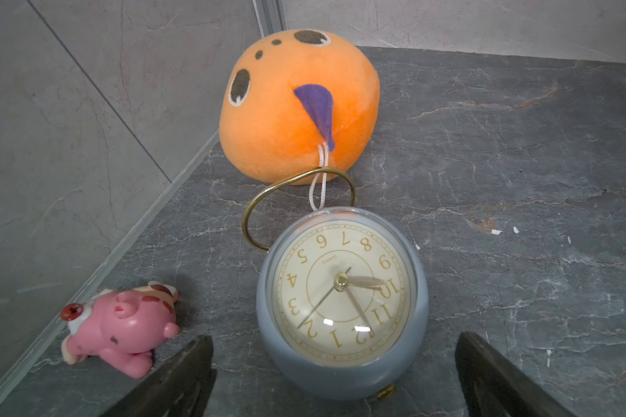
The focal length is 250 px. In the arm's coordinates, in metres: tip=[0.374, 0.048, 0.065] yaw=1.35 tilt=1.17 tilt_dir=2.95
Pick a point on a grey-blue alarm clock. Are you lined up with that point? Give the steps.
Grey-blue alarm clock: at (343, 300)
Spot straight below the gripper: (336, 359)
Error right in the image ≈ 0.003 m
Error up in the image ≈ 0.023 m
Image right, in the arm's axes = (cos(yaw), sin(yaw)) = (cos(1.35), sin(1.35)) = (0.219, 0.976)
Image up, in the arm's axes = (-sin(yaw), cos(yaw)) = (-0.976, 0.219)
Move = error right × image right + error up × image up = 0.003 × (0.219, 0.976) + 0.023 × (-0.976, 0.219) = (-0.022, 0.008) m
Goal = tip + move = (0.374, 0.048) + (-0.022, 0.008) = (0.352, 0.056) m
Distance to move = √((-0.022)² + 0.008²) = 0.023 m
Lined up (within 0.02 m)? 0.023 ≥ 0.02, so no
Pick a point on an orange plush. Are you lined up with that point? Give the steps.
Orange plush: at (300, 104)
Spot straight below the gripper: (336, 359)
Error right in the image ≈ -0.019 m
Error up in the image ≈ 0.115 m
Image right, in the arm's axes = (cos(yaw), sin(yaw)) = (cos(1.35), sin(1.35)) = (0.219, 0.976)
Image up, in the arm's axes = (-sin(yaw), cos(yaw)) = (-0.976, 0.219)
Move = error right × image right + error up × image up = -0.019 × (0.219, 0.976) + 0.115 × (-0.976, 0.219) = (-0.116, 0.007) m
Goal = tip + move = (0.374, 0.048) + (-0.116, 0.007) = (0.258, 0.055) m
Distance to move = √((-0.116)² + 0.007²) = 0.116 m
Lined up (within 0.02 m)? 0.116 ≥ 0.02, so no
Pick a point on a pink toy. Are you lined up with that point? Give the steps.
Pink toy: at (122, 332)
Spot straight below the gripper: (336, 359)
Error right in the image ≈ -0.112 m
Error up in the image ≈ 0.017 m
Image right, in the arm's axes = (cos(yaw), sin(yaw)) = (cos(1.35), sin(1.35)) = (0.219, 0.976)
Image up, in the arm's axes = (-sin(yaw), cos(yaw)) = (-0.976, 0.219)
Move = error right × image right + error up × image up = -0.112 × (0.219, 0.976) + 0.017 × (-0.976, 0.219) = (-0.041, -0.106) m
Goal = tip + move = (0.374, 0.048) + (-0.041, -0.106) = (0.333, -0.058) m
Distance to move = √((-0.041)² + (-0.106)²) = 0.114 m
Lined up (within 0.02 m)? 0.114 ≥ 0.02, so no
